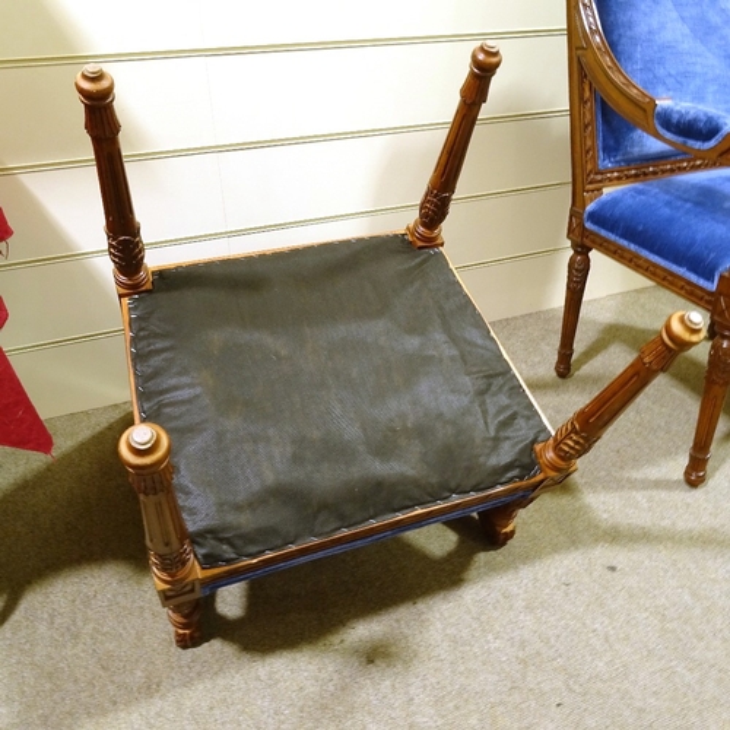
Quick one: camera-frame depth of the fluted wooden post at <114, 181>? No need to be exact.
1.5 m
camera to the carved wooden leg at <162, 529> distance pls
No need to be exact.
1.3 m
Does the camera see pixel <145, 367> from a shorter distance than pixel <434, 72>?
yes
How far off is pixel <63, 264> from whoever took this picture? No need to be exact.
1.9 m
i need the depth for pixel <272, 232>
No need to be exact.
2.0 m
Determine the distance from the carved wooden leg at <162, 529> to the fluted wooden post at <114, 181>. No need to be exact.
0.6 m
